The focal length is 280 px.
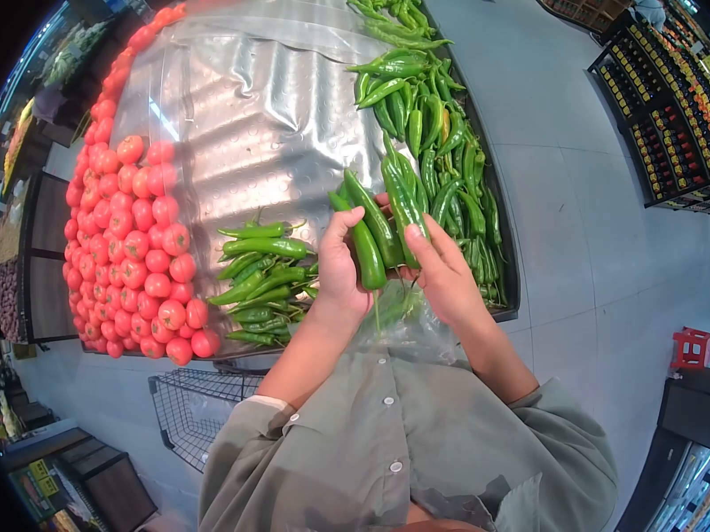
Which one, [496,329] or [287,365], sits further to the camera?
[287,365]

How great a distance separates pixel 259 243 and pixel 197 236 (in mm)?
197

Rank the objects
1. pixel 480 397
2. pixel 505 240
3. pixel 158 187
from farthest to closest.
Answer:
pixel 505 240, pixel 158 187, pixel 480 397

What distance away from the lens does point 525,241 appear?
4.834 feet

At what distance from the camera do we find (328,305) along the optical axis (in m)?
0.30

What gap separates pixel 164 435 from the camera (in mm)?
827

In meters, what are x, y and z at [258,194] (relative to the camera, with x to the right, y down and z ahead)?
(-0.199, -0.146, 0.525)

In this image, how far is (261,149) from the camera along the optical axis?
486mm

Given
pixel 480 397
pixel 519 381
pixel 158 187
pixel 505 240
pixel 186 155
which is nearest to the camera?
pixel 480 397

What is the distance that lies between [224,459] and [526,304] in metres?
1.71

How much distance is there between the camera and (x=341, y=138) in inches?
19.94

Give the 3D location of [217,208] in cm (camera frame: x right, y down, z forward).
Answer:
(-30.3, -12.6, 53.7)

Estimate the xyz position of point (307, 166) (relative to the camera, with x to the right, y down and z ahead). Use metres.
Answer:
(-0.094, -0.193, 0.504)

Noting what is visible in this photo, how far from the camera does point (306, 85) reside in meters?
0.50

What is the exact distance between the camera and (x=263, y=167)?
502mm

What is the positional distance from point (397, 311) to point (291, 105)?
460mm

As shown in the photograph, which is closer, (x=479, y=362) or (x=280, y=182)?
(x=479, y=362)

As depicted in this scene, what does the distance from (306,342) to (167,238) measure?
1.364 feet

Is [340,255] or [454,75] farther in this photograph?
[454,75]

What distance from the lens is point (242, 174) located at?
1.665 ft

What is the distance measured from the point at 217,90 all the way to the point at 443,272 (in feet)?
1.89

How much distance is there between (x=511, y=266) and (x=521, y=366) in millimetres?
304

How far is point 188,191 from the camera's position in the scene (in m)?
0.52
